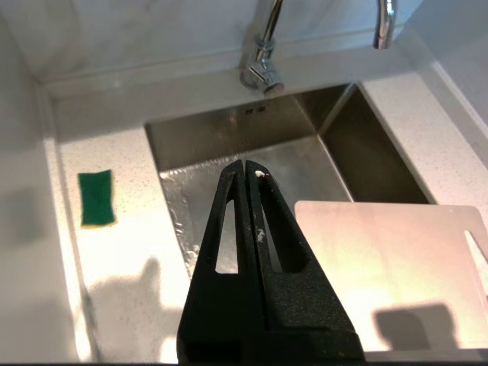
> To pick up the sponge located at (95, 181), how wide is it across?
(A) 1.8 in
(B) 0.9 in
(A)
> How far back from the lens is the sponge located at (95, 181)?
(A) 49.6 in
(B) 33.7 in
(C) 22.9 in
(C)
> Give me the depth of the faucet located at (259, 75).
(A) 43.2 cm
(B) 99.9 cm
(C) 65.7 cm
(C)
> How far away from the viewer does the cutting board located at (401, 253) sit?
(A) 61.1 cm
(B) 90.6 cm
(A)
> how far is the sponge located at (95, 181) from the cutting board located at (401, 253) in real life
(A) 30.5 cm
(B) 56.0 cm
(B)
